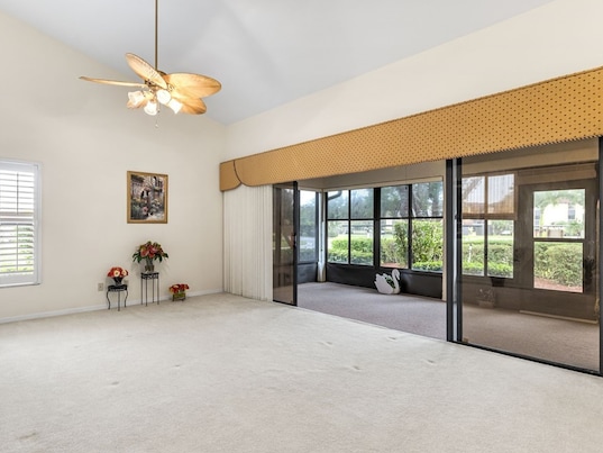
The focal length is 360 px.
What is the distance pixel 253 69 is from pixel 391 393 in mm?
4544

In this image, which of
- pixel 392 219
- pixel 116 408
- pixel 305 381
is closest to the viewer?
pixel 116 408

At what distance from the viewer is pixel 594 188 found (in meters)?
3.45

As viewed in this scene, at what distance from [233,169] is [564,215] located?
5.08 m

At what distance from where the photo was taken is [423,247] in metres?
7.68

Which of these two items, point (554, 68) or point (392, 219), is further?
point (392, 219)

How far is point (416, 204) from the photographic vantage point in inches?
307

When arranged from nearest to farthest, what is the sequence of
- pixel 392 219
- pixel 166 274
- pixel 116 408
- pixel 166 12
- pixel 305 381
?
pixel 116 408 → pixel 305 381 → pixel 166 12 → pixel 166 274 → pixel 392 219

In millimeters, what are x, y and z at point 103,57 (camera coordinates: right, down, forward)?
(-3068, -2608, 5454)

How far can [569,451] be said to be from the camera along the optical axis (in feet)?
7.30

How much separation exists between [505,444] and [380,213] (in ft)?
20.8

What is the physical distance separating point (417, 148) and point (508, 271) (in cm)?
165

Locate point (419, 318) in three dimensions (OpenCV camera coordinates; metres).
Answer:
(1.71, 1.35, 5.41)

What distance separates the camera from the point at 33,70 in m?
4.96

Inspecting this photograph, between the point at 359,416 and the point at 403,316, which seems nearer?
the point at 359,416

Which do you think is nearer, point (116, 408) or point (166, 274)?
point (116, 408)

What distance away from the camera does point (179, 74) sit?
3.10 meters

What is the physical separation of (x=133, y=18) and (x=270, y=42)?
179 cm

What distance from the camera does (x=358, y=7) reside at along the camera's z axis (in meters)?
3.88

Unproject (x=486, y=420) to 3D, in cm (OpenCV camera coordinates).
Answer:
(125, 132, 252)

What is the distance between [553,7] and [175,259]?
608 cm

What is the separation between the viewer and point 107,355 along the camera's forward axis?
359 cm

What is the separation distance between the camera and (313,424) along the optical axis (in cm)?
241
